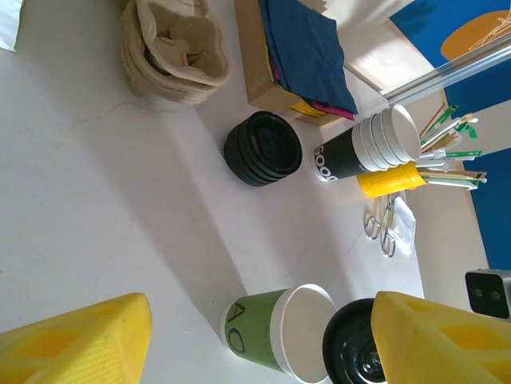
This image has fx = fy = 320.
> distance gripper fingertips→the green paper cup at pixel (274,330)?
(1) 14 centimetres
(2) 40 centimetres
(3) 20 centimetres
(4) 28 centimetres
(3)
